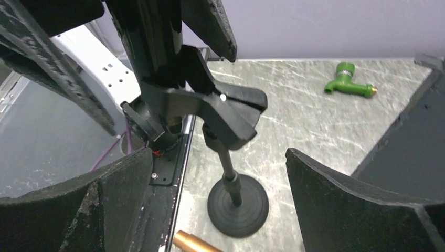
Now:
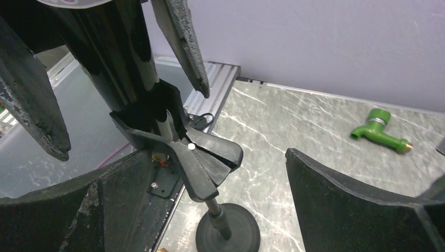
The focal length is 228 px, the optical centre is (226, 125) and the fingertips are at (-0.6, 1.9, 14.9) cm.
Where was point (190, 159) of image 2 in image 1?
[225, 109]
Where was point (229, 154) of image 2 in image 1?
[256, 99]
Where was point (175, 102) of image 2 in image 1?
[199, 63]
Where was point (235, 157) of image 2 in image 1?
[262, 101]
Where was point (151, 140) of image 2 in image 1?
[184, 99]
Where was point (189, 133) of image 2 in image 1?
[217, 86]
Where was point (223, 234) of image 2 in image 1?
[235, 201]
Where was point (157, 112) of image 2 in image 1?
[180, 75]
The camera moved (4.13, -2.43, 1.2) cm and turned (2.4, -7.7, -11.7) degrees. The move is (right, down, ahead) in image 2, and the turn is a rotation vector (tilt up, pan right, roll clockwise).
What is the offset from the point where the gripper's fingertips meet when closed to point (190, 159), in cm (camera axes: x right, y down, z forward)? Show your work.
Same point in image 1: (225, 109)
Lens distortion: small
With the camera's turn undone = (225, 109) rotated by (-2.4, 7.7, 11.7) degrees = (258, 122)
Parallax in x = 258 - 190 = 68 px
Pixels from centre = 258 - 226 = 32 px
Depth = (focal length * move right - pixels from centre * move ahead) / parallax = (228 * 4.13 - 32 * 1.2) / 68 = (941.64 - 38.4) / 68 = 903.24 / 68 = 13.3 cm
Right of the camera = (x - centre x) * depth / focal length = (190 - 226) * 13.3 / 228 = -2.1 cm
Down from the camera = (y - centre y) * depth / focal length = (159 - 125) * 13.3 / 228 = 2.0 cm
Offset = (right, down, depth) - fingertips = (-2.1, 2.0, 13.3) - (-0.6, 1.9, 14.9) = (-1.5, 0.1, -1.6) cm
Would the fingertips close on that exact spot? maybe
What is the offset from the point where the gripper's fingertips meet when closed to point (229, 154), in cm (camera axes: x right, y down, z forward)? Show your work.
Same point in image 1: (256, 99)
Lens distortion: small
With the camera's turn undone = (256, 99) rotated by (-2.4, 7.7, 11.7) degrees = (291, 118)
Parallax in x = 291 - 229 = 62 px
Pixels from centre = 291 - 226 = 65 px
Depth = (focal length * move right - pixels from centre * move ahead) / parallax = (228 * 4.13 - 65 * 1.2) / 62 = (941.64 - 78) / 62 = 863.64 / 62 = 13.9 cm
Right of the camera = (x - centre x) * depth / focal length = (229 - 226) * 13.9 / 228 = 0.2 cm
Down from the camera = (y - centre y) * depth / focal length = (154 - 125) * 13.9 / 228 = 1.8 cm
Offset = (right, down, depth) - fingertips = (0.2, 1.8, 13.9) - (-0.6, 1.9, 14.9) = (0.8, -0.1, -1.0) cm
Would the fingertips close on that exact spot? yes
